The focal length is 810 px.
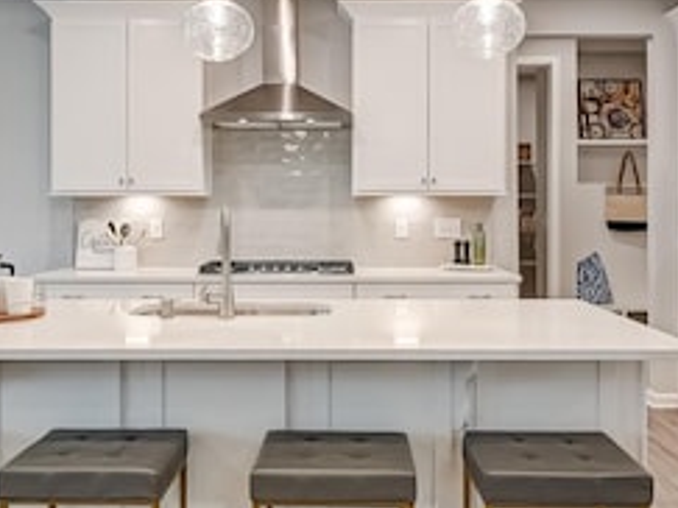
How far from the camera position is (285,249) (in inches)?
205

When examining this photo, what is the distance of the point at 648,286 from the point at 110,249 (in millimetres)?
3469

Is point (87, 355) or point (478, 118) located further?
point (478, 118)

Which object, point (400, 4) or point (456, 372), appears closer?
point (456, 372)

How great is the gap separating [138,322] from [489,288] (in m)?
2.53

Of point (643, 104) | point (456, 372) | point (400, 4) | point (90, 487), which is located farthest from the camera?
point (643, 104)

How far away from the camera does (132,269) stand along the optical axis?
16.1 ft

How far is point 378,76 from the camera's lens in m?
4.84

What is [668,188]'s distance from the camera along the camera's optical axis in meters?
5.19

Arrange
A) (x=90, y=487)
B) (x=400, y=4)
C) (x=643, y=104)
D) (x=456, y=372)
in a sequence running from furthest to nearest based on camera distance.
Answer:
(x=643, y=104), (x=400, y=4), (x=456, y=372), (x=90, y=487)

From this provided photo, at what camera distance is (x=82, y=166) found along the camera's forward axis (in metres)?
4.91

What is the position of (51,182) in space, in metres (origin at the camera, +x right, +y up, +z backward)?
(-1.79, 0.45, -5.00)

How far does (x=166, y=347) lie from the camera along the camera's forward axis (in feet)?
7.23

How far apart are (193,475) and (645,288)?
4.23 m

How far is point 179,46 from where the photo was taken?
15.8 ft

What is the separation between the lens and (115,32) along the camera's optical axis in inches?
190

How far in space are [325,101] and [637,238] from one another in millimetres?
2617

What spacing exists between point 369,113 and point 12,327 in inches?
112

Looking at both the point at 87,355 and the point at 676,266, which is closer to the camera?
the point at 87,355

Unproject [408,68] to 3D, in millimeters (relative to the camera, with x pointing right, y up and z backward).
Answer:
(414, 1117, -4825)

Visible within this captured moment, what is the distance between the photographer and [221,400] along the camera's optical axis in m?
2.56

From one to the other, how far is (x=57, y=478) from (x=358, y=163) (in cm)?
312

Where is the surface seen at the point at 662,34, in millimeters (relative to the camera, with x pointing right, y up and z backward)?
(2066, 1407, -5170)
